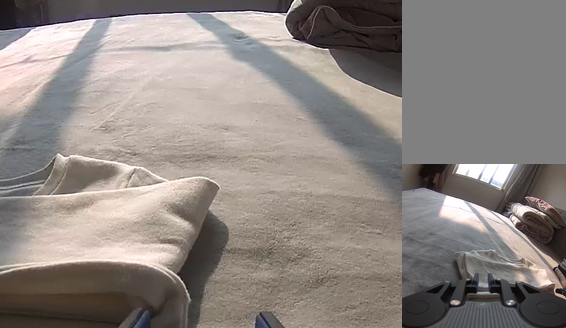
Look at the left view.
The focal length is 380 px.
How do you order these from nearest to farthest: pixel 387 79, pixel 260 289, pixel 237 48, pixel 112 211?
pixel 260 289 → pixel 112 211 → pixel 387 79 → pixel 237 48

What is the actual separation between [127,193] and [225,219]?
0.068m

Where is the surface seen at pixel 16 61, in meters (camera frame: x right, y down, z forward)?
(-0.433, -0.257, 0.816)

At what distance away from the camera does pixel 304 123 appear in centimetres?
39.0

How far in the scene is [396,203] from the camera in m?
0.264

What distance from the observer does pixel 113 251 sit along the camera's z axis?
20.5 cm

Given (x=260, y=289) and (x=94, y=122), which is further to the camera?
(x=94, y=122)

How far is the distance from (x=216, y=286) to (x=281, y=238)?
57mm

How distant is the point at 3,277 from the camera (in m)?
0.171

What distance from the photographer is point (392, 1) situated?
28.41 inches

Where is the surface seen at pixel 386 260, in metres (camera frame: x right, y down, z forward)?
(0.115, 0.056, 0.211)

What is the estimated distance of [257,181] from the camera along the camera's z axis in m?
0.295

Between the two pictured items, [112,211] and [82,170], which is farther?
[82,170]

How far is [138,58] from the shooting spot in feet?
2.259

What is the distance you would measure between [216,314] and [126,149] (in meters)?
0.211

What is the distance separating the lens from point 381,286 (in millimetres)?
194

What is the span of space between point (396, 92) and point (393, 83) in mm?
45

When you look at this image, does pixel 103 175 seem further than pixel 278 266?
Yes

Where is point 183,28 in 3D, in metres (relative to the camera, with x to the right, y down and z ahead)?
(-0.045, -0.360, 0.971)

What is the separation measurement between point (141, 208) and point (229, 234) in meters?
0.058

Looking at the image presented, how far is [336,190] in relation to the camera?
279mm

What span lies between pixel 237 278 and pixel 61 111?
1.137ft

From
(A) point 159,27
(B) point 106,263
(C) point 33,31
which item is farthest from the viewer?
(C) point 33,31
